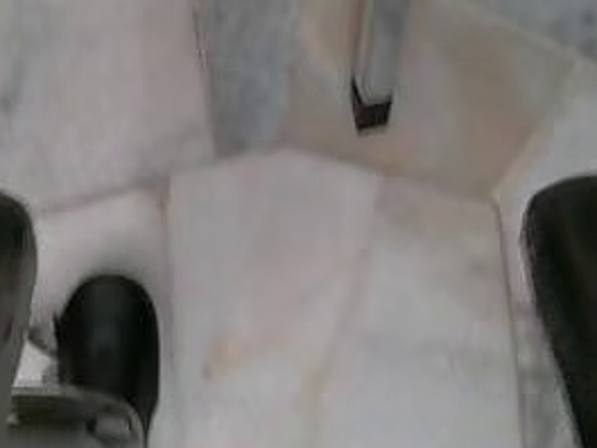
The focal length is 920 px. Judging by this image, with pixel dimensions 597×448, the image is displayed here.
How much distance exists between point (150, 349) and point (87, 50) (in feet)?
0.702

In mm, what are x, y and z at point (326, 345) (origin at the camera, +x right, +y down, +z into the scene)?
(18, 87, 676)

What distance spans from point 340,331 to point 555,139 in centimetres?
20.5

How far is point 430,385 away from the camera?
0.690m

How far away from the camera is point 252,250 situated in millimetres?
661

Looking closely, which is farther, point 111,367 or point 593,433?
point 111,367

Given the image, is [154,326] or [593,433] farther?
[154,326]

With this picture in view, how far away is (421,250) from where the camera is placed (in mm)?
679

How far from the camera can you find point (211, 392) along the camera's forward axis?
0.668m

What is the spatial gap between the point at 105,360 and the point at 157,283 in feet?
0.239

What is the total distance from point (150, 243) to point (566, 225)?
567mm

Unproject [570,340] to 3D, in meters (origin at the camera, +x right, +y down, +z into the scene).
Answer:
(0.026, 0.011, 0.094)

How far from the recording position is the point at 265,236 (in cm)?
66.1

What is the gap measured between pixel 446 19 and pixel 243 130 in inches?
6.39

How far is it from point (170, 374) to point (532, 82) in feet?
1.087

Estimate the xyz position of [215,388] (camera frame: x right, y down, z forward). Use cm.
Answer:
(-6.1, 11.9, 66.8)

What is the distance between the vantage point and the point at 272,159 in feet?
2.150

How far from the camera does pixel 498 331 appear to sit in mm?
693

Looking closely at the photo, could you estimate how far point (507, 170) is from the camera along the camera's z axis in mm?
683

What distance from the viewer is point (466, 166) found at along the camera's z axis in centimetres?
67.8
